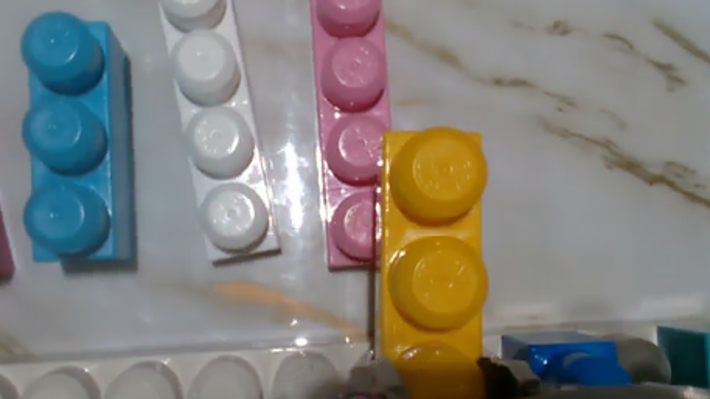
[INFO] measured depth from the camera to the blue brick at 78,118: 260 mm
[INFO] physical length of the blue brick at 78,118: 90 mm
